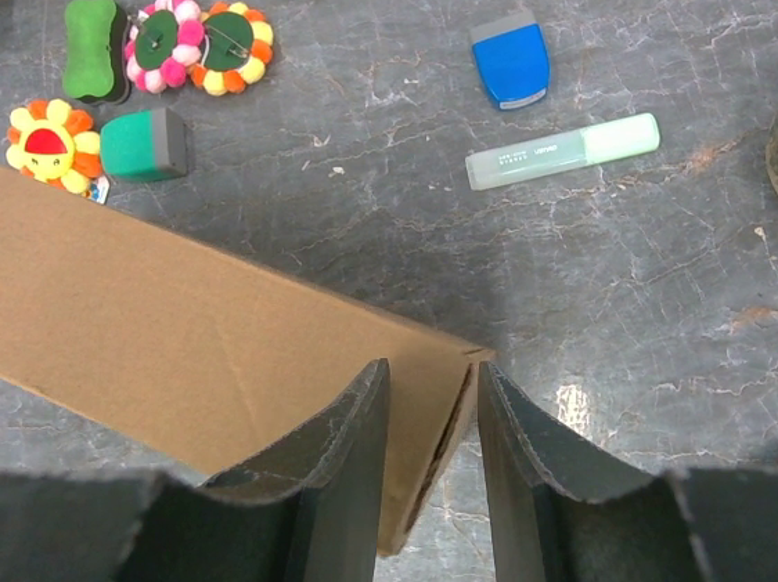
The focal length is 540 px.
1. If we only count the gripper's forward direction, how far is the pale green highlighter pen located at (x=629, y=137) from the fingertips? No need to be exact.
8in.
2. Where is the plain brown corrugated cardboard box located at (x=186, y=346) left-right relative to the gripper fingers, and how far? No need to be exact.
3in left.
3. My fingers vs the teal block located at (x=143, y=144): how far apart, left to right? No need to be exact.
8in left.
4. Which way is the pale green highlighter pen located at (x=629, y=137) from the fingertips, left or right, and how far? No need to be exact.
5in right.
5. Tell me how much farther the gripper must advance to line up with the plain brown corrugated cardboard box located at (x=186, y=346). No need to be exact.
1in.
6. With 7in more along my pointing direction, would I still be short of the teal block located at (x=143, y=144)?
Yes.
